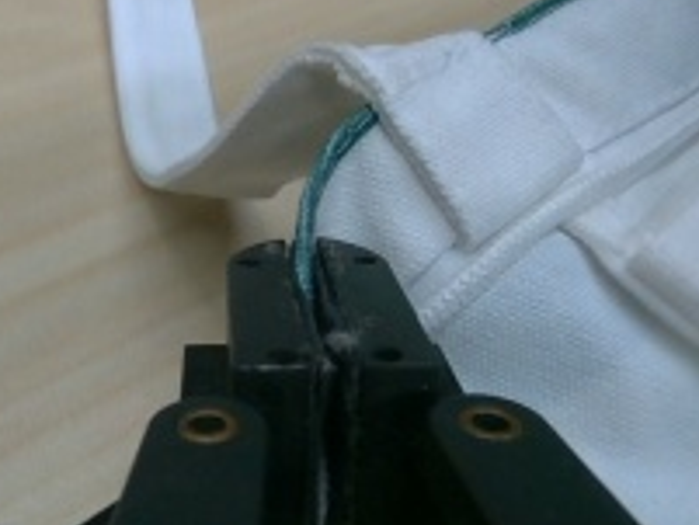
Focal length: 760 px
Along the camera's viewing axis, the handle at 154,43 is 0.191 metres out.
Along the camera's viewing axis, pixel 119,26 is 0.189 metres out.
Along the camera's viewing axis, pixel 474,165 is 0.113 metres out.
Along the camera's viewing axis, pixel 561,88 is 0.129 metres out.
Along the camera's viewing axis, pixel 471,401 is 0.077 metres out.
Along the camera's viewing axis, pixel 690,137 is 0.135 metres out.
